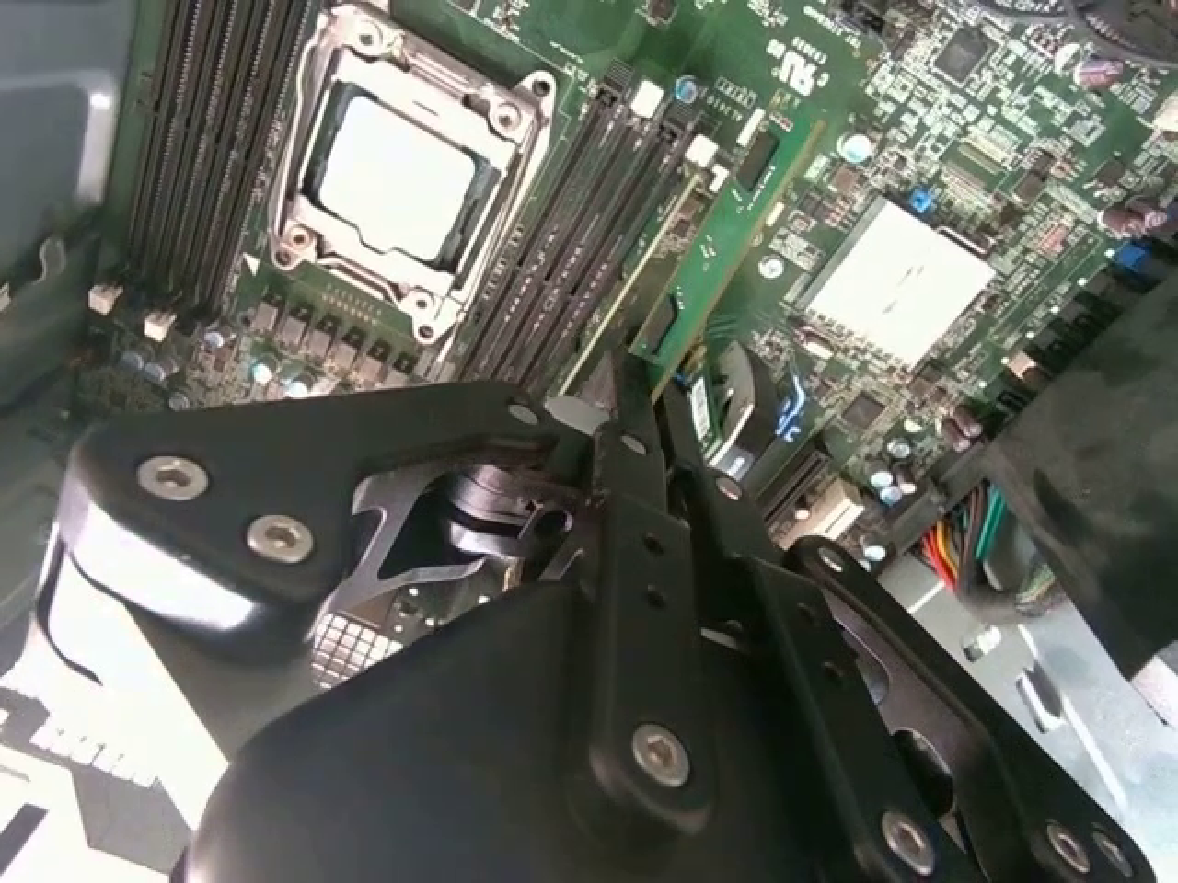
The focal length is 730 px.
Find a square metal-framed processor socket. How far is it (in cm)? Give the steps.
Position in the image: (415, 155)
Opposite edges: (359, 287), (443, 51)
Size in pixels = sqrt((443 - 359)^2 + (287 - 51)^2) = 251 px
True size ≈ 8.2 cm
Depth = focal length * true size / size in pixels = 730 * 8.2 / 251 = 23.8 cm
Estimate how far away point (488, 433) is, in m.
0.110
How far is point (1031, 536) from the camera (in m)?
0.213
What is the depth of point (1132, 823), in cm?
17.8
